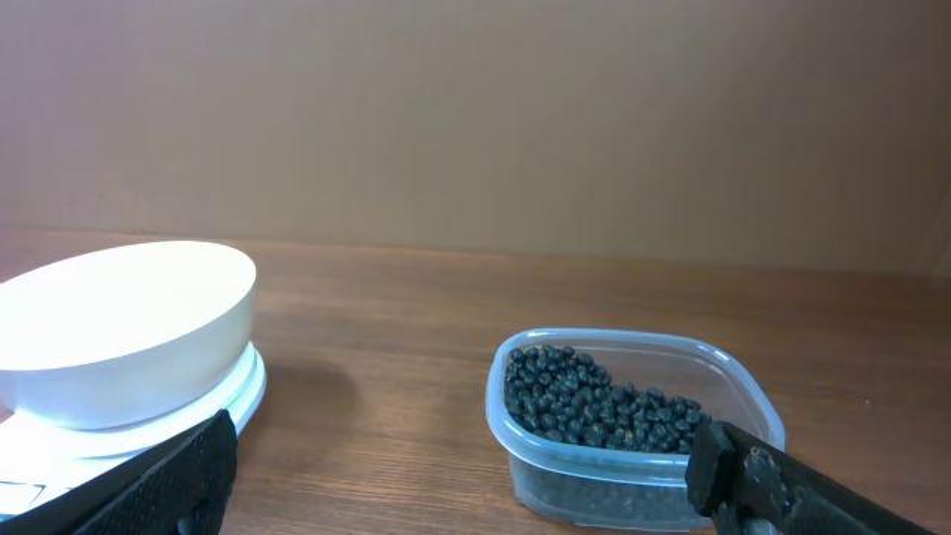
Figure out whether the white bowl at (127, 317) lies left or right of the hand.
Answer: left
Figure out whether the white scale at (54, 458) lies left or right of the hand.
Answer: left
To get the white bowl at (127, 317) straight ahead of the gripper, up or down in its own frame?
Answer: down
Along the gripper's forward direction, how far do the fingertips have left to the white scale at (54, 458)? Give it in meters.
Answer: 0.138
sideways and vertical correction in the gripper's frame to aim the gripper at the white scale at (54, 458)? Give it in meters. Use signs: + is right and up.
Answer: (-0.250, -0.151)
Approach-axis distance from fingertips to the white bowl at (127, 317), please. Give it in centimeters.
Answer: 25.0
